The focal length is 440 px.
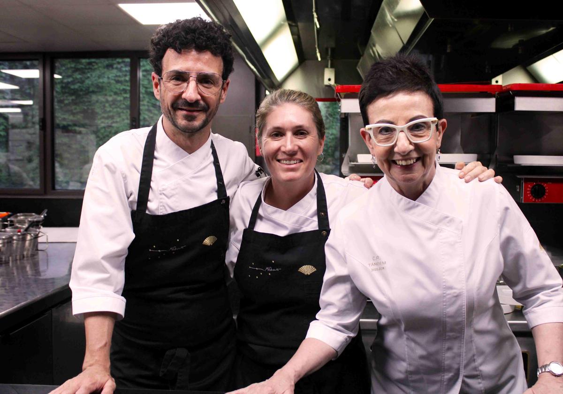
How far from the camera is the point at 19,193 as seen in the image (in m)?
4.59

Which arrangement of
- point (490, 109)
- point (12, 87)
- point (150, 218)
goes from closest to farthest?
point (150, 218), point (490, 109), point (12, 87)

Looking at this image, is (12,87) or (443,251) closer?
(443,251)

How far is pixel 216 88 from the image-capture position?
4.40ft

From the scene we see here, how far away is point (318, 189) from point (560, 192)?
134 cm

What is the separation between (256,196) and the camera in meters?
1.47

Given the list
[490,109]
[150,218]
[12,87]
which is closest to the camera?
[150,218]

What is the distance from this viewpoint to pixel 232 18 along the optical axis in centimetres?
141

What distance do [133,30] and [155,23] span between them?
0.98 ft

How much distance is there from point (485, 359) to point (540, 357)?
121mm

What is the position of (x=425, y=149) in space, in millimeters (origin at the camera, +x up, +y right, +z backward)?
(112, 343, -1051)

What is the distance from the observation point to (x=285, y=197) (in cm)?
143

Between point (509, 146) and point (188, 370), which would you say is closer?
point (188, 370)

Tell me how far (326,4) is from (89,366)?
1.76m

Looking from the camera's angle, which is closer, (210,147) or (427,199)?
(427,199)

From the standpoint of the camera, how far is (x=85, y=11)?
3.30m

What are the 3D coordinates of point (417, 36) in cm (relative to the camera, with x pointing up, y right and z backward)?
(64, 54, -175)

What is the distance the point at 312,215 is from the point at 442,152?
1110mm

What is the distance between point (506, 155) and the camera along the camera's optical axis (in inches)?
87.6

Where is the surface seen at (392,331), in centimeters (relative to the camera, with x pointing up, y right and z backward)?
(-35, 29, -114)

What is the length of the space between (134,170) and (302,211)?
53cm

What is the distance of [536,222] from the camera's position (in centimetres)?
236

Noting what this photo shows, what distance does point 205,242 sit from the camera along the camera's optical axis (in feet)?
4.50
